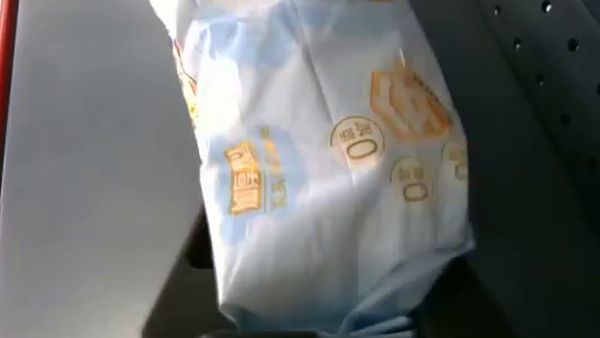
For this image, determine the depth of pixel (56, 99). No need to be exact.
8 in.

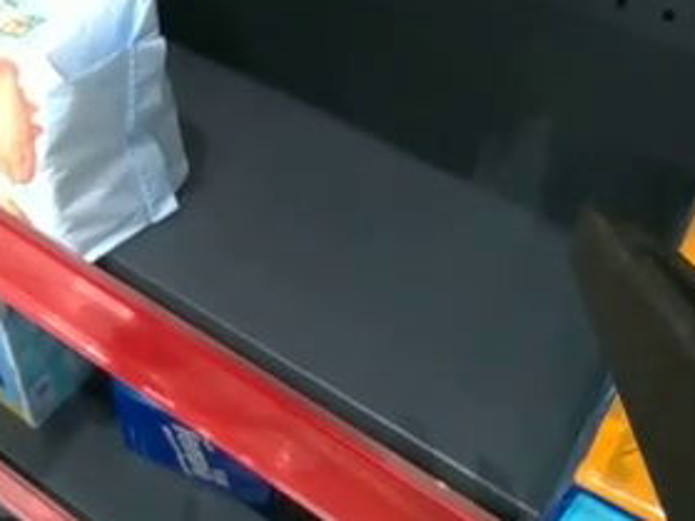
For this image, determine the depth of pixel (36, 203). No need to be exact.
12 in.

